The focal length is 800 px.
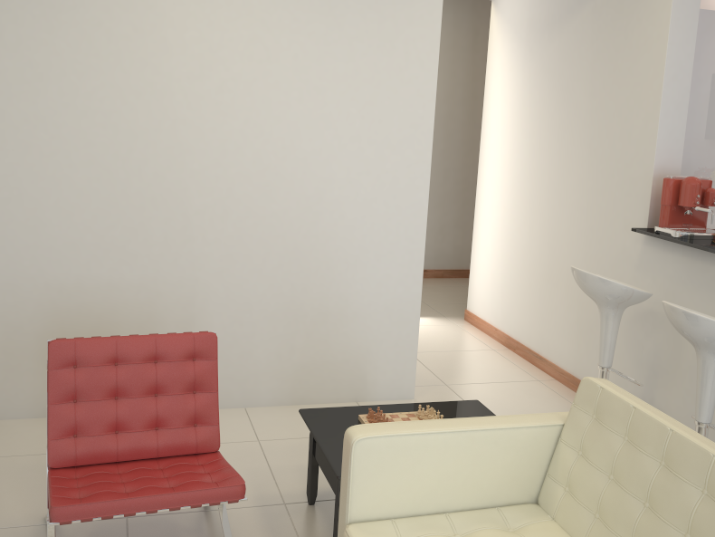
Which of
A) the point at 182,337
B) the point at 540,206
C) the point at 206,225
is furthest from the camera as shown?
the point at 540,206

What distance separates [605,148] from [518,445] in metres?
2.83

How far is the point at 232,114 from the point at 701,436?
2991mm

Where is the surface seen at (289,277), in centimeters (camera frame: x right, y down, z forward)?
(-41, 5, 475)

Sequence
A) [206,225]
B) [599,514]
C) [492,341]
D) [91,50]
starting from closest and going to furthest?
[599,514] < [91,50] < [206,225] < [492,341]

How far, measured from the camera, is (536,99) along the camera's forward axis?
234 inches

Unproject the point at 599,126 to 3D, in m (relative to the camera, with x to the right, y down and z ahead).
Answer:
(1.57, -0.92, 5.18)

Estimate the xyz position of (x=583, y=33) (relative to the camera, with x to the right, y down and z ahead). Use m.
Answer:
(1.52, -1.58, 5.33)

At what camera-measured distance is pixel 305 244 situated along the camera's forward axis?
474 cm

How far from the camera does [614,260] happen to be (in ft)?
16.6

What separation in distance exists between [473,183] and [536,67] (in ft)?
9.39

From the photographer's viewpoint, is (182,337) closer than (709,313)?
Yes

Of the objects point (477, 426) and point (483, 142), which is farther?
point (483, 142)

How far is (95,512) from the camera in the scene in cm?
285

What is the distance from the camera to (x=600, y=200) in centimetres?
518

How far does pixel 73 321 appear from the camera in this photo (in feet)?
14.6

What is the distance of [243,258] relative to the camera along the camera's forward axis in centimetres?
465

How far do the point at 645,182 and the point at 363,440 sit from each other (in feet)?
9.35

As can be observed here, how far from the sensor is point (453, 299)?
7.91m

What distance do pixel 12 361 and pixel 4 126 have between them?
128 centimetres

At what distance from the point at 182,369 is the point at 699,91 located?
11.5ft

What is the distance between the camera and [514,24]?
20.5ft

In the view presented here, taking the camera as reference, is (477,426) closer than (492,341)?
Yes
